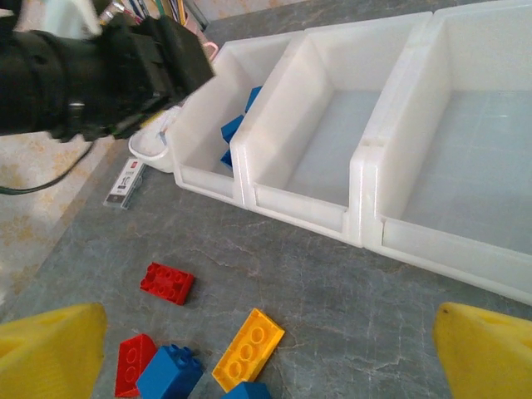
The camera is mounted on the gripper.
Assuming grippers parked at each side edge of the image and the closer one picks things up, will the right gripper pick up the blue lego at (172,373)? no
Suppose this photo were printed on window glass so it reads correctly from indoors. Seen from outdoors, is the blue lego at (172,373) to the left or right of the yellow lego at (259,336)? right
